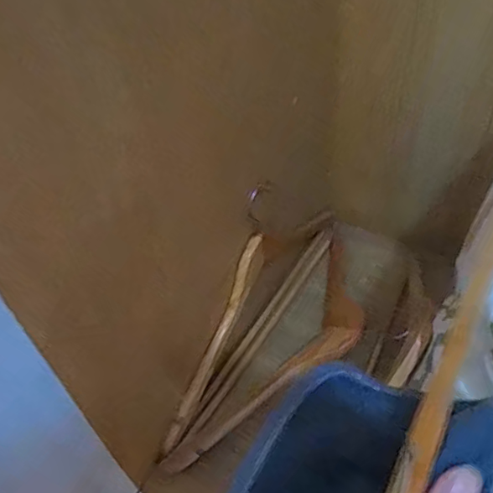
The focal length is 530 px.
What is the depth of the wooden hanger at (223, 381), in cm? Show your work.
Endpoints: (256, 217), (162, 461)
Real span ≈ 31.0 cm
Apparent span = √((256 − 162)² + (461 − 217)²) = 261 px
Depth = focal length × real span / apparent span = 530 × 31.0 / 261 = 63.0 cm
